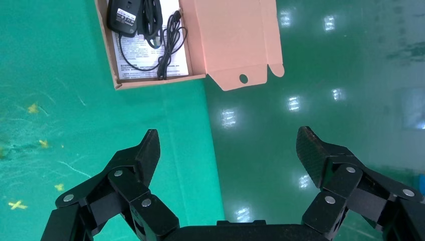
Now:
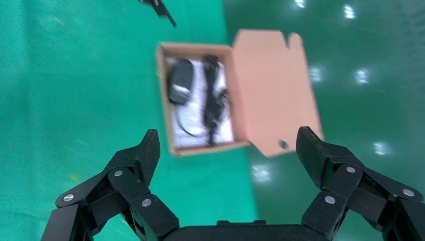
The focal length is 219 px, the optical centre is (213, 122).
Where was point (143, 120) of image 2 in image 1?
[75, 45]
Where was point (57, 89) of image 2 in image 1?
out of view
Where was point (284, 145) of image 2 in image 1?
[245, 80]
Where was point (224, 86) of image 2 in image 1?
[179, 8]
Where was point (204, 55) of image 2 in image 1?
out of view
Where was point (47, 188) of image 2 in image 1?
out of view
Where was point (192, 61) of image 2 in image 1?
out of view
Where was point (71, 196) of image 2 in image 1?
on the gripper
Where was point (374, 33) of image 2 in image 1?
out of view
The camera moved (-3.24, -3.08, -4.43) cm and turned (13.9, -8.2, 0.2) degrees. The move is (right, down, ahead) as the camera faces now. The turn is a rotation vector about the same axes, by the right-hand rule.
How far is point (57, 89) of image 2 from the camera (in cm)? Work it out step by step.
In image 1: out of view, so can't triangulate
Depth: about 41.4 cm
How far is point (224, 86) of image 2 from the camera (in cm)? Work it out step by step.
In image 1: (179, 8)
Lens distortion: small
Without the rotation = (179, 8) rotated by (-13.9, 8.2, -0.2) degrees = (212, 70)
Disparity in y = 70 - 86 = -16 px
Pixels from centre = 70 - 122 = -52 px
Depth = (focal length * move down - pixels from centre * move ahead) / disparity = (219 * (-3.08) - (-52) * (-4.43)) / (-16) = (-674.52 - 230.36) / (-16) = -904.88 / (-16) = 56.6 cm
